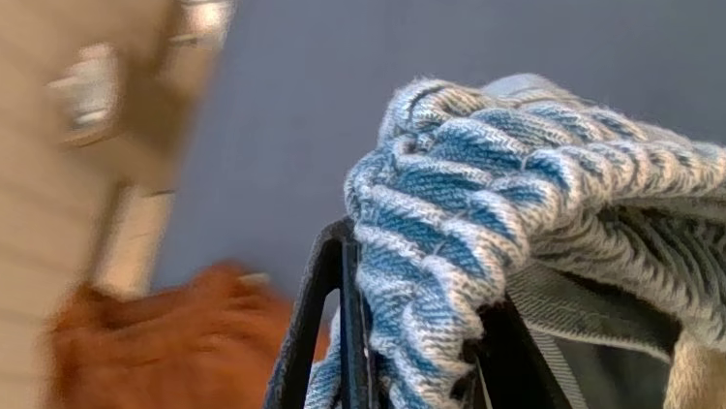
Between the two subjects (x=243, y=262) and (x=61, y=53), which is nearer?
(x=243, y=262)

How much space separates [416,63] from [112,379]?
1.334 feet

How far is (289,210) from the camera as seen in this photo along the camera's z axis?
1.955ft

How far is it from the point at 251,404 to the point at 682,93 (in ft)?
1.366

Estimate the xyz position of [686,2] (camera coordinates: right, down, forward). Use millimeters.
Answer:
(245, -152, 488)

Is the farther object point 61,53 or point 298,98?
point 61,53

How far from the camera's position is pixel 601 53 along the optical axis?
507mm

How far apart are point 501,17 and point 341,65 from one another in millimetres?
159

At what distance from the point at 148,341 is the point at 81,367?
79 millimetres

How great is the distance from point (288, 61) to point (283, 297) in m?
0.254

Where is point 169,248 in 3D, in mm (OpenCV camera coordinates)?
(-208, 48, 657)

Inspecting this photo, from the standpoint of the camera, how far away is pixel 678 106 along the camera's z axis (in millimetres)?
467

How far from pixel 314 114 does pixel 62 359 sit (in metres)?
0.348

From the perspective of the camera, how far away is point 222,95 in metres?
0.692

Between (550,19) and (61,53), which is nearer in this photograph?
(550,19)

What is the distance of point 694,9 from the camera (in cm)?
48.4

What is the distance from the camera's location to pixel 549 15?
53.9 centimetres

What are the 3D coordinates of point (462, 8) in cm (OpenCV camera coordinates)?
(8.9, -17.7, 58.1)

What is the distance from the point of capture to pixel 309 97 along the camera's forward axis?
0.630m

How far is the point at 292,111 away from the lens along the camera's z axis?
2.078 ft

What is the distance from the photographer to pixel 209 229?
0.636 meters
